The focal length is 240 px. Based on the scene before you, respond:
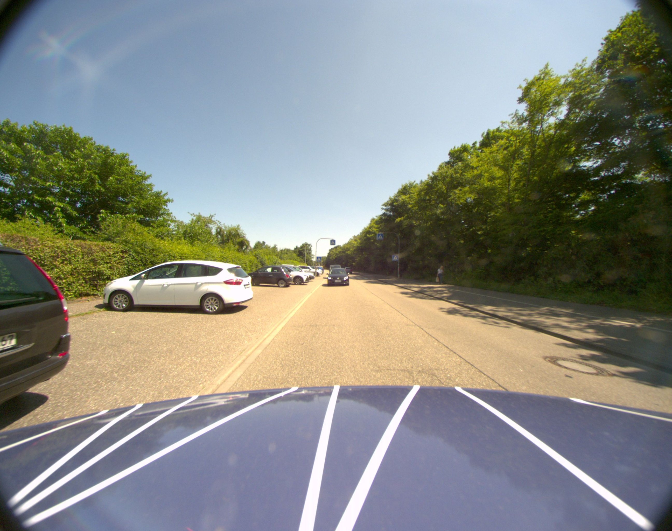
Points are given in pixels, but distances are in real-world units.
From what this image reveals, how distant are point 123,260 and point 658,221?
1908cm

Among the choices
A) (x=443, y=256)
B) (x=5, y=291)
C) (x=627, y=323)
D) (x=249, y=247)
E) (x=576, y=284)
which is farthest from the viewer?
(x=249, y=247)

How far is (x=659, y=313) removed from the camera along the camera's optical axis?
7.20 metres

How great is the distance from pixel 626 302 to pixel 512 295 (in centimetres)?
431

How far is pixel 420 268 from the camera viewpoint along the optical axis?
1162 inches

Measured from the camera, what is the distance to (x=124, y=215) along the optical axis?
1709 cm

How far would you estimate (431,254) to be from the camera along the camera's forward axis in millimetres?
26829

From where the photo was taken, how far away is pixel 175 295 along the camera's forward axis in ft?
22.9

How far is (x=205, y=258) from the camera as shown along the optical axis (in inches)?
598

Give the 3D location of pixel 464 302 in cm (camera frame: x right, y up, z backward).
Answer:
(591, -160, -1101)

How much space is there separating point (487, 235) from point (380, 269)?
33141mm

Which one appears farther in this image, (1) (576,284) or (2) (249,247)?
(2) (249,247)

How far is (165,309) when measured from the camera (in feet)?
22.9

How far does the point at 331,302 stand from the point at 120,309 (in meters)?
7.27

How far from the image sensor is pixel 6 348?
80.8 inches

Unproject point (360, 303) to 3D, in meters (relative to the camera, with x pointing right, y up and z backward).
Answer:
(1.02, -1.58, -10.46)

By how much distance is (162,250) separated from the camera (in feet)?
37.1

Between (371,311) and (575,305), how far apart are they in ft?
27.1

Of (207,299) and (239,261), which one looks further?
(239,261)

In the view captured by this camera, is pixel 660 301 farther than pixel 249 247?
No

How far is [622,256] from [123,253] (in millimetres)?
19696

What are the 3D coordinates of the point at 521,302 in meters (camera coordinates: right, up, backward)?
(8.24, -1.56, -10.57)

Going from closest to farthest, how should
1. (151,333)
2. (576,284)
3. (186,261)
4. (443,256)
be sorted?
(151,333) < (576,284) < (186,261) < (443,256)
